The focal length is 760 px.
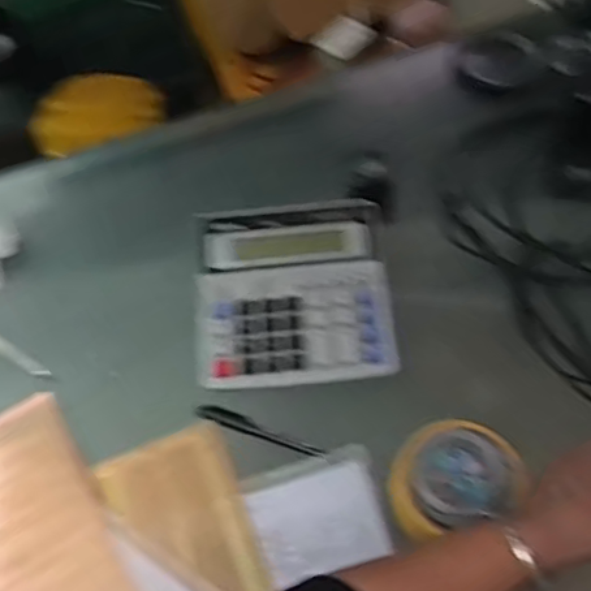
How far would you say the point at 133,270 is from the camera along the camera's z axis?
0.684 metres

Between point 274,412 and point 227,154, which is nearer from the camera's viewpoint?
point 274,412

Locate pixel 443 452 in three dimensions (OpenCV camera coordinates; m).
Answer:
(0.111, 0.118, 0.569)

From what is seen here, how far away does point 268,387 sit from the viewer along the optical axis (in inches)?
24.60

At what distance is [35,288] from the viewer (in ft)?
2.302

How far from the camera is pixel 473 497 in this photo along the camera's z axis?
56.5cm

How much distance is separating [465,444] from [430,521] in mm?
62

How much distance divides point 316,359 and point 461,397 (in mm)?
224

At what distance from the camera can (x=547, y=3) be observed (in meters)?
0.830

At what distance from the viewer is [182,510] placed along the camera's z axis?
586 millimetres

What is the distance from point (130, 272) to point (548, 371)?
0.373m

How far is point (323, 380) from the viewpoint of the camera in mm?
622

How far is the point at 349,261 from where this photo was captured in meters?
0.674

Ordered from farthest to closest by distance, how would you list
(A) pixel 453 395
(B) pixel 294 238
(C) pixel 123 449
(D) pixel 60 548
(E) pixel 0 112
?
(E) pixel 0 112 > (A) pixel 453 395 > (B) pixel 294 238 > (C) pixel 123 449 > (D) pixel 60 548

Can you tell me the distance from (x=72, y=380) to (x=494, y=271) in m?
0.380

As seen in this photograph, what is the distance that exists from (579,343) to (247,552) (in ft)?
1.036

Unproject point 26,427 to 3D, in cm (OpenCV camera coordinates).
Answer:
(-20.6, 10.1, 58.3)

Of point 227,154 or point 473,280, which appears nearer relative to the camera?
point 473,280

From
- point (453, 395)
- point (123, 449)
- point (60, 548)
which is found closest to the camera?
point (60, 548)

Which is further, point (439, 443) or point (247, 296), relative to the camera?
point (247, 296)

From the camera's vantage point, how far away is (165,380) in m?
0.638

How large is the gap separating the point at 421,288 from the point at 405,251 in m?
0.042

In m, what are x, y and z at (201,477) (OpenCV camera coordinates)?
(-0.074, 0.143, 0.598)
